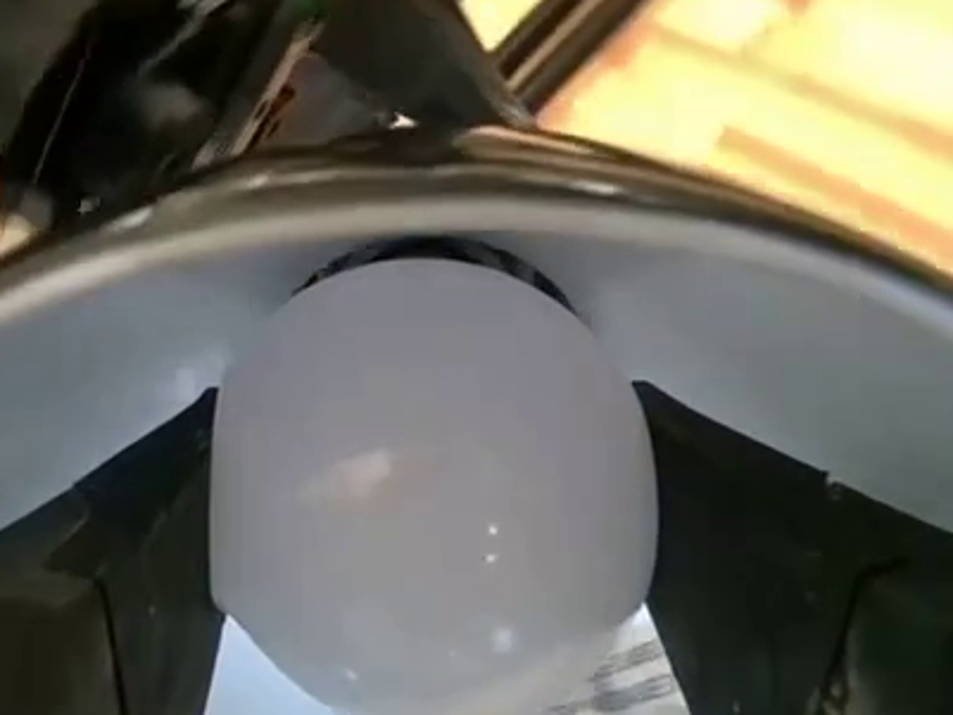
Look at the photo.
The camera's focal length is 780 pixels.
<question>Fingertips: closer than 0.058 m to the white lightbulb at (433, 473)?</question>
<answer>Yes</answer>
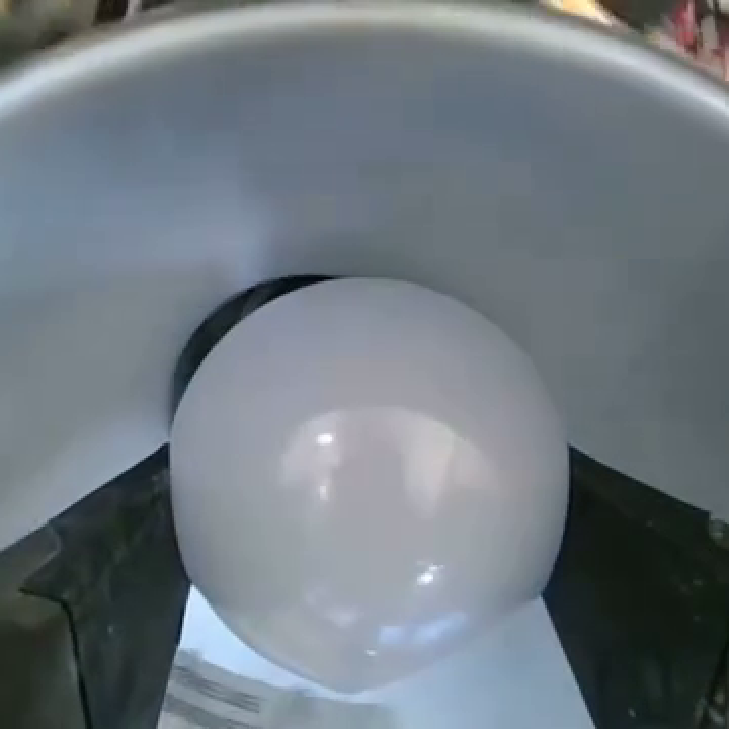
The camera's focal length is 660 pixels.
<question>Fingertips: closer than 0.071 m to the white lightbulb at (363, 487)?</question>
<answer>Yes</answer>
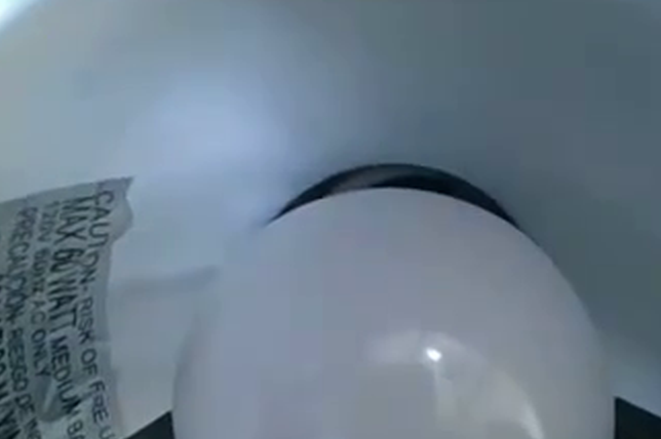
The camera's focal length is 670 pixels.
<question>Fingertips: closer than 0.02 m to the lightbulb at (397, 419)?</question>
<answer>No</answer>
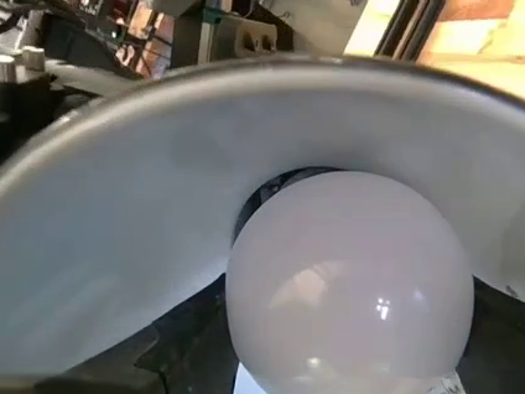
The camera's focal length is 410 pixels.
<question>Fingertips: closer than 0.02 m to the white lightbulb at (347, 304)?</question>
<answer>No</answer>
